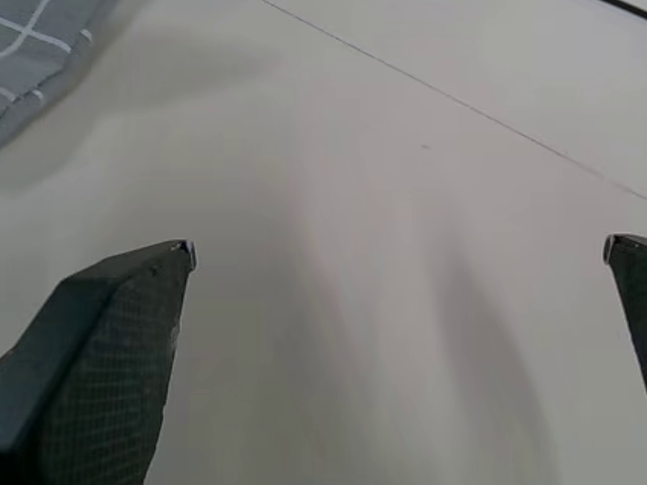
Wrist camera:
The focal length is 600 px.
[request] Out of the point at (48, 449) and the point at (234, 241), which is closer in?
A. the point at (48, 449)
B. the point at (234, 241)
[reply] A
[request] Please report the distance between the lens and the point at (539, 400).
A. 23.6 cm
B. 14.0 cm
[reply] B
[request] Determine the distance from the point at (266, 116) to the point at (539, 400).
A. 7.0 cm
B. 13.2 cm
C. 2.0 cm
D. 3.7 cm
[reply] B
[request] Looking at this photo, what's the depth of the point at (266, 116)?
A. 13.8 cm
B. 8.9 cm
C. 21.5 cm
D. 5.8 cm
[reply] C
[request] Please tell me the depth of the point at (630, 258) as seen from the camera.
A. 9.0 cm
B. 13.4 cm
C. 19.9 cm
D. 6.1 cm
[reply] A
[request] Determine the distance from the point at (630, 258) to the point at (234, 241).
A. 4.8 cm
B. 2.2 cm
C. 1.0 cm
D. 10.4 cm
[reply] D
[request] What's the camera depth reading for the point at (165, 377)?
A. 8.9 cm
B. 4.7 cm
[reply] A
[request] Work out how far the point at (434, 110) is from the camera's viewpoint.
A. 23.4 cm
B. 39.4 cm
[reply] A
